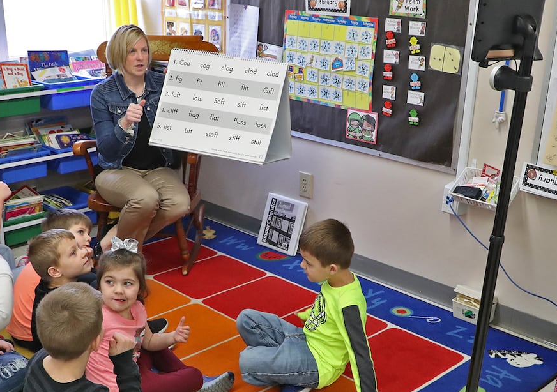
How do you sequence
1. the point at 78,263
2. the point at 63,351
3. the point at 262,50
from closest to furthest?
the point at 63,351 → the point at 78,263 → the point at 262,50

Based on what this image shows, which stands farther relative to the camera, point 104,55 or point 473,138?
point 104,55

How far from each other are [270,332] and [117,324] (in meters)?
0.69

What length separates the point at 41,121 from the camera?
425 cm

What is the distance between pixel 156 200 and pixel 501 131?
1.61 m

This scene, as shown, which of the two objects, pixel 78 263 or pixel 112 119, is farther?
pixel 112 119

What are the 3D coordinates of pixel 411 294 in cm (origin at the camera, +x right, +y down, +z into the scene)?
(64, 48, 363)

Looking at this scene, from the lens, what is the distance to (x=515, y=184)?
122 inches

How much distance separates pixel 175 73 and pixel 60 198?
1207mm

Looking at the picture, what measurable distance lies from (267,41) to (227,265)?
1217mm

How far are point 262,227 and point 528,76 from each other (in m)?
2.48

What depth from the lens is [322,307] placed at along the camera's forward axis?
2639 millimetres

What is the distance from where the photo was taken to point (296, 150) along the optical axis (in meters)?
4.02

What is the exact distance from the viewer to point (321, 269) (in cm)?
254

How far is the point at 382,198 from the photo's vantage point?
367 cm

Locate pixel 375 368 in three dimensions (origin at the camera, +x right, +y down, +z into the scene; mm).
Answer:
(387, 689, 2944)

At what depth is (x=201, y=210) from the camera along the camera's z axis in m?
3.91

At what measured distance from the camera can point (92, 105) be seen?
365 cm

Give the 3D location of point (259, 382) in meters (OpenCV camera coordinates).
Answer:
(-0.07, 0.69, 2.69)

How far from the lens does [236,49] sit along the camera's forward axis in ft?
13.7

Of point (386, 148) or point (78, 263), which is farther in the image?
point (386, 148)

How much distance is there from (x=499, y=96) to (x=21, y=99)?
241cm

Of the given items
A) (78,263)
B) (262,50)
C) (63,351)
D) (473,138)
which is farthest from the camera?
(262,50)
